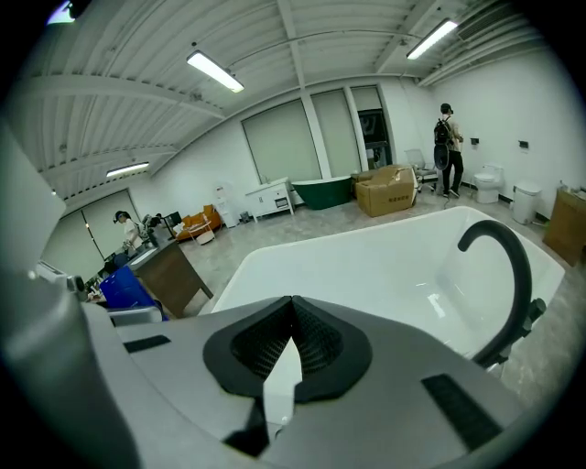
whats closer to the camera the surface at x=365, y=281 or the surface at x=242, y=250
the surface at x=365, y=281
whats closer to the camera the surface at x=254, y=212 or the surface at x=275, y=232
the surface at x=275, y=232
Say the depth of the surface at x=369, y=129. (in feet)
approx. 8.3 feet
